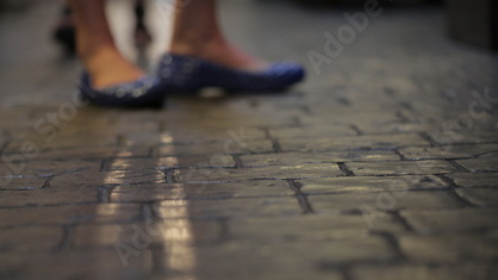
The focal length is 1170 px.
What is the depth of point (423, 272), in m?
1.201
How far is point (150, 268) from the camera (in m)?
1.224
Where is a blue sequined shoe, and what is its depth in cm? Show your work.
Position in the image: (223, 76)
Endpoints: (157, 72), (302, 79)
Span in the image = sqrt((302 - 157)^2 + (79 - 72)^2) = 145 px
Actual span: about 23.5 cm
Depth = focal length * actual span / span in the image = 1170 * 23.5 / 145 = 189.6 cm
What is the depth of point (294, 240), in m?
1.269
